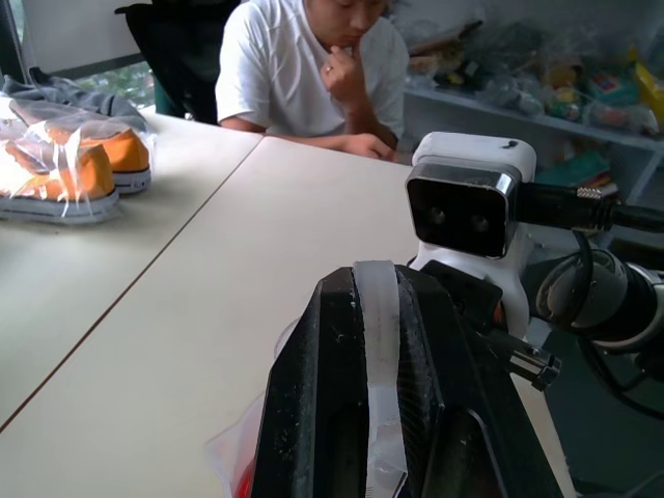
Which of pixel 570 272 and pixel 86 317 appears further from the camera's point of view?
pixel 86 317

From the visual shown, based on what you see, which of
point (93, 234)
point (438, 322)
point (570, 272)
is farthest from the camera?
point (93, 234)

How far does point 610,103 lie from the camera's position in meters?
1.371

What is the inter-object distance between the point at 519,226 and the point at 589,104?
1538mm

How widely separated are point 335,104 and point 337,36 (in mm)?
152

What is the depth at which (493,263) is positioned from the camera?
0.186 metres

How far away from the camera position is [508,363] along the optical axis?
15.7cm

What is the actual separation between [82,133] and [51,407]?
277 mm

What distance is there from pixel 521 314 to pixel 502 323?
16 mm

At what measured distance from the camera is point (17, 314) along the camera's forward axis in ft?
1.064

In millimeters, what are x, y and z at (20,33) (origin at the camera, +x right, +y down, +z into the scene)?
(-642, -454, 840)

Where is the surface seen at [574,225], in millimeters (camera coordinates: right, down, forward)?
(91, -10, 151)

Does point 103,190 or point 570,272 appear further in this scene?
point 103,190

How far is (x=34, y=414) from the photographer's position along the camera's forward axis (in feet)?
0.870

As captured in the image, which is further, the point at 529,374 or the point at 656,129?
the point at 656,129

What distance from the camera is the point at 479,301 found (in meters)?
0.172

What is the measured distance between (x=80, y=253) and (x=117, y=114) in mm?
320

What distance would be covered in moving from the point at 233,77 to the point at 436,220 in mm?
833

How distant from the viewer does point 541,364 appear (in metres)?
0.151

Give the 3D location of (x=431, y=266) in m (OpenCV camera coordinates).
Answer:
(0.046, 0.007, 0.189)

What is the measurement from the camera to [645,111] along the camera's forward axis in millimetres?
1338

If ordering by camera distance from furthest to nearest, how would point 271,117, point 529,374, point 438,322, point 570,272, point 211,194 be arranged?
point 271,117
point 211,194
point 570,272
point 529,374
point 438,322

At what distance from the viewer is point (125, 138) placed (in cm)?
47.5
